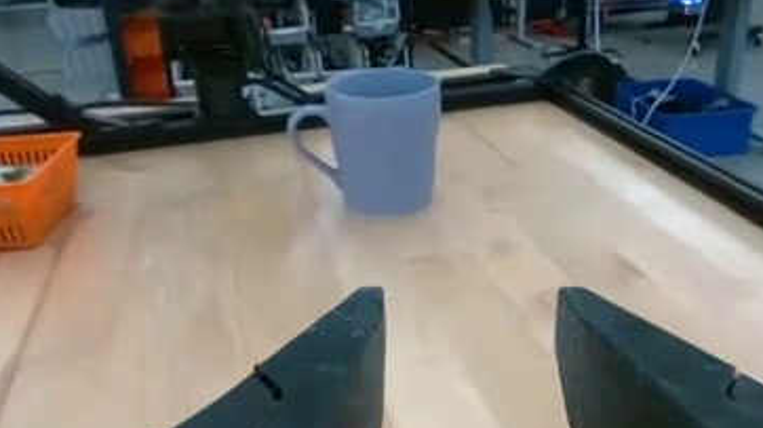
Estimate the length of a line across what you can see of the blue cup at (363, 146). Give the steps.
True span ≈ 11.3 cm
Edge pixels: (363, 70), (363, 211)
Apparent span = 211 - 70 = 141 px
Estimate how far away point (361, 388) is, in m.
0.080
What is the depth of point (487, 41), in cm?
267.6
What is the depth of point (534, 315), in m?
0.401
